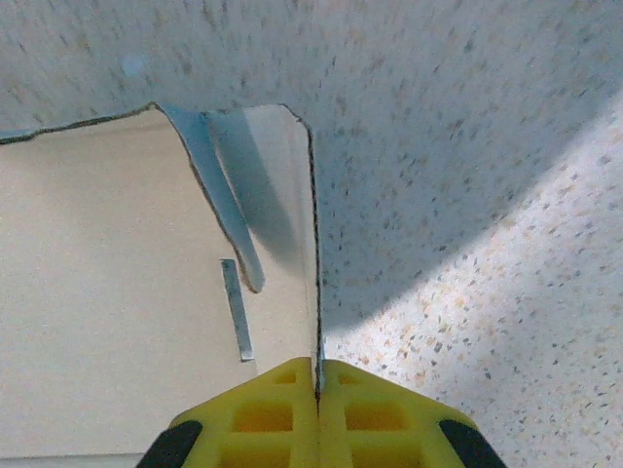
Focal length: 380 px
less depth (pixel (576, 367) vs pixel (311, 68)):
pixel (311, 68)
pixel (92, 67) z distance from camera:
0.137m
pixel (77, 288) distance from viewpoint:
0.142m
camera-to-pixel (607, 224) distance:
0.157m
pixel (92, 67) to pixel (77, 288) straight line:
0.081m
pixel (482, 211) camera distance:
0.154m
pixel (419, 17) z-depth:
0.138m
